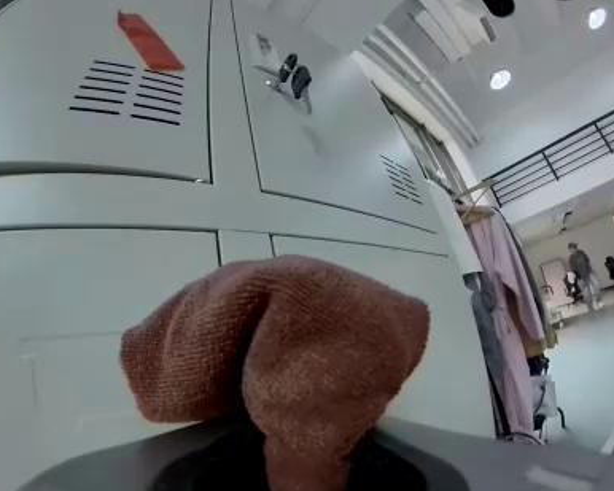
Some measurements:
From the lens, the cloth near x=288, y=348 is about 0.063 metres away.
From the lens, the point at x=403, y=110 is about 3.804 metres away.
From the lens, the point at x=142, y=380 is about 0.065 metres away.
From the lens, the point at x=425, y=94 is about 3.658 metres away.
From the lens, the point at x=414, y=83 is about 3.508 metres away.
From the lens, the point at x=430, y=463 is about 0.044 metres away.
